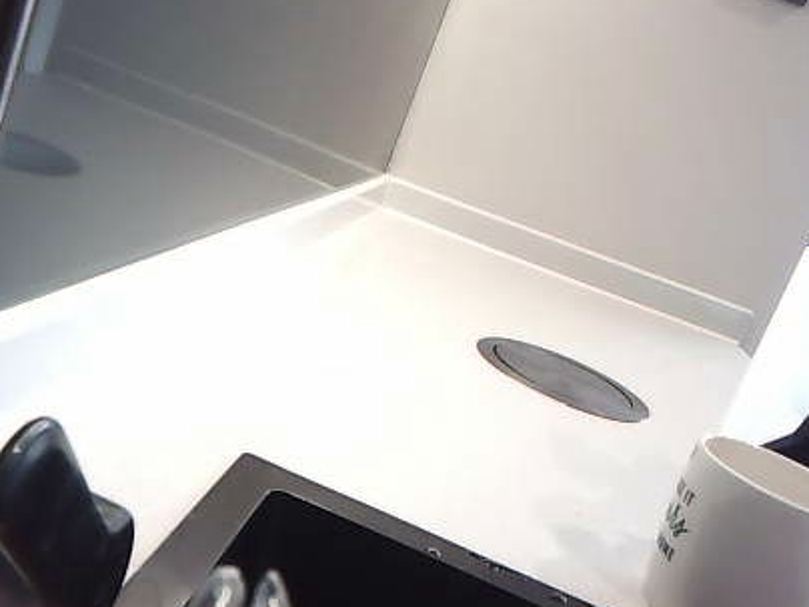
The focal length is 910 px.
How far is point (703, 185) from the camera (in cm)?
137.8
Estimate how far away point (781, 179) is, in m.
1.352
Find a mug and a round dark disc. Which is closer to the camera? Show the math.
Mug: at (749, 553), depth ≈ 45.0 cm
Round dark disc: at (559, 377), depth ≈ 88.6 cm
Compare the depths: 45.0 < 88.6
Answer: mug
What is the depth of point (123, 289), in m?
0.562
